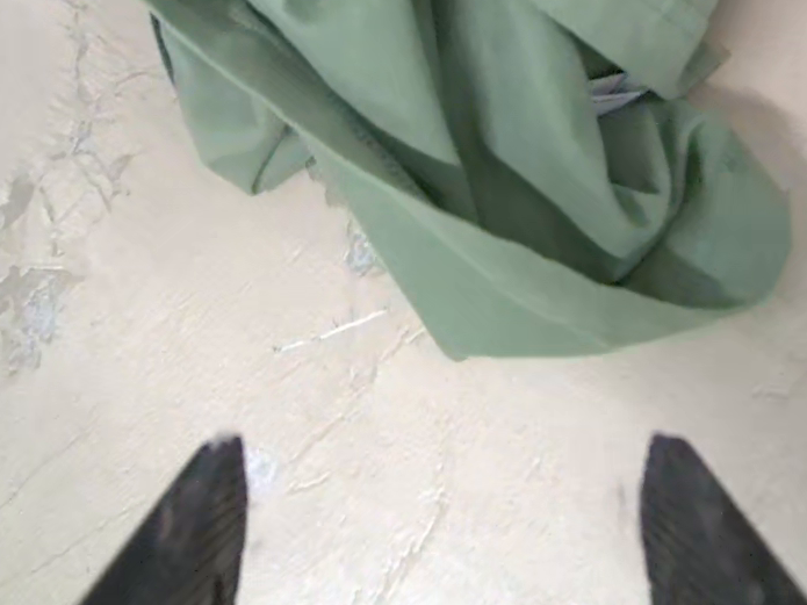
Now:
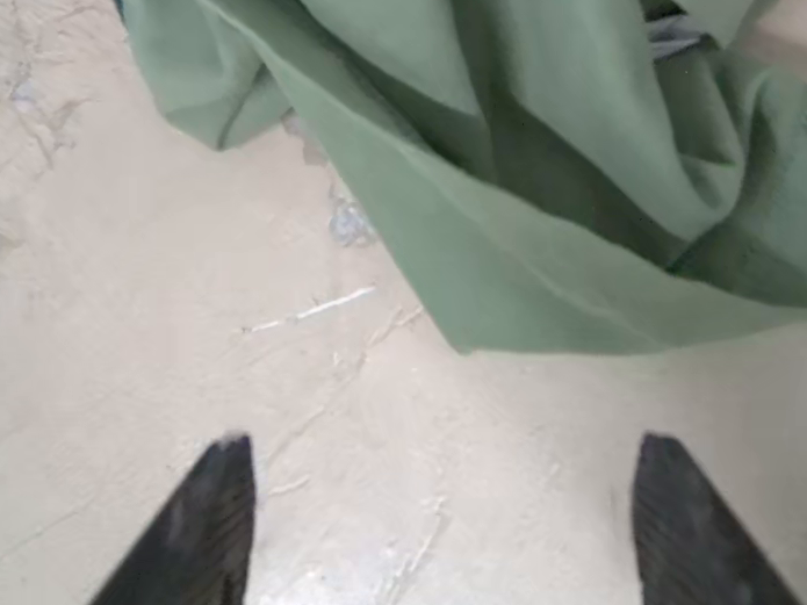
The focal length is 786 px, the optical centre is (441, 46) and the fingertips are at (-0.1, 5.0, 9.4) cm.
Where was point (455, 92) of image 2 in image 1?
[435, 141]
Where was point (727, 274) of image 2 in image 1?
[662, 287]
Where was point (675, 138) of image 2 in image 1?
[609, 173]
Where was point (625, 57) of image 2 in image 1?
[568, 109]
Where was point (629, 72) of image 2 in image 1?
[572, 121]
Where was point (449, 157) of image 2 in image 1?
[431, 196]
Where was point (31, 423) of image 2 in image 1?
[93, 433]
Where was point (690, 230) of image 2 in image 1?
[623, 248]
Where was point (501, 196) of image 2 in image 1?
[468, 228]
